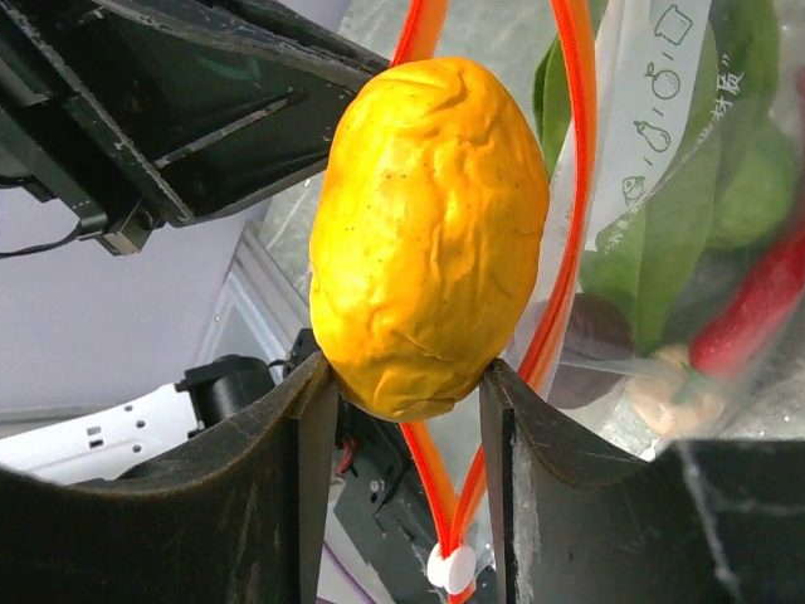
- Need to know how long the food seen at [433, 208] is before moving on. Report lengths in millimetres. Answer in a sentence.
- Measured end to end, the food seen at [433, 208] is approximately 87 mm.
